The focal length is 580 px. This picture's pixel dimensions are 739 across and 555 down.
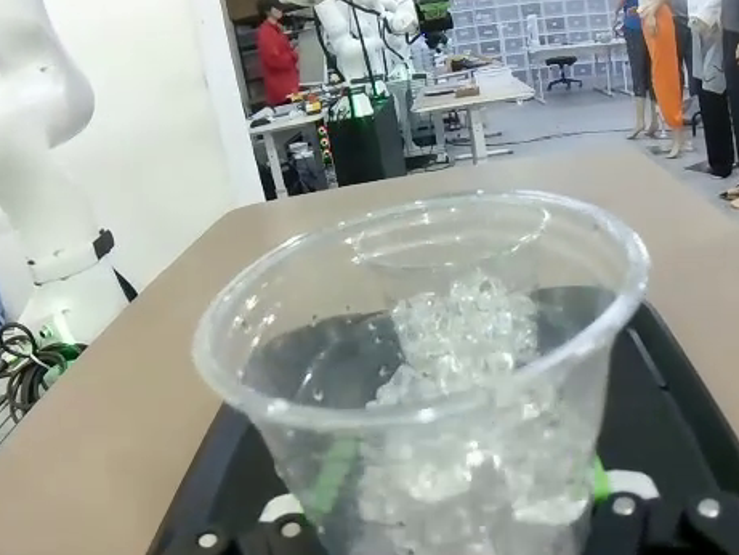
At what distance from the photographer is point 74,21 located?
1.539m

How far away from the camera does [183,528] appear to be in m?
0.242

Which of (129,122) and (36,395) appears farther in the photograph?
(129,122)

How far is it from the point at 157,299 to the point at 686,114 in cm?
434.3

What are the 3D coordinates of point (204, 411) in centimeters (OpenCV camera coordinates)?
(-10.2, 8.3, 34.6)

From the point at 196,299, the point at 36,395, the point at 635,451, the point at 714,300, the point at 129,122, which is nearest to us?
the point at 635,451

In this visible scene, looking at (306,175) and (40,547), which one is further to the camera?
(306,175)

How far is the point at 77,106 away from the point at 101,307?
0.266m

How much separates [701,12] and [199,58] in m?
2.882

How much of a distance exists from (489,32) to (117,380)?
5.737 metres

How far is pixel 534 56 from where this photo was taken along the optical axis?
5.424 m

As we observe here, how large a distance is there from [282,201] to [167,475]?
22.24 inches

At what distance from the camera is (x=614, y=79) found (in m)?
5.361

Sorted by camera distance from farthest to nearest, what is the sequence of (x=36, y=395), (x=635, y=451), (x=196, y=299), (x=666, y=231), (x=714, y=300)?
(x=36, y=395) > (x=196, y=299) > (x=666, y=231) > (x=714, y=300) > (x=635, y=451)

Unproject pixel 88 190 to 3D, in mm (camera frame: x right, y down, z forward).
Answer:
(-919, -278, 1751)

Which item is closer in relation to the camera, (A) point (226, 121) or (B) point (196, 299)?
(B) point (196, 299)

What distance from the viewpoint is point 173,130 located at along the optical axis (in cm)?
168.4

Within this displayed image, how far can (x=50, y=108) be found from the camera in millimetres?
627

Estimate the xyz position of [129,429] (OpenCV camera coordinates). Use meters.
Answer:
(-0.154, 0.096, 0.344)

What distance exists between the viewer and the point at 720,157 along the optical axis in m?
3.165

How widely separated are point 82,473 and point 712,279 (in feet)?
1.379

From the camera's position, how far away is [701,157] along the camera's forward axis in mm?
3638

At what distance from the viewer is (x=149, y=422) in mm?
347
